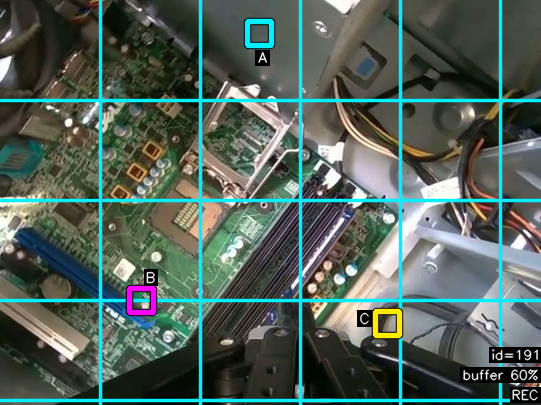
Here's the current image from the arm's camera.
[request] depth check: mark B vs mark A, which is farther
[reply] Mark B is more distant.
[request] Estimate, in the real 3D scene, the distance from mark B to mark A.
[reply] Roughly 7.4 inches in a straight line.
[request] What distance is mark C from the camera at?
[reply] Depth: 9.7 inches.
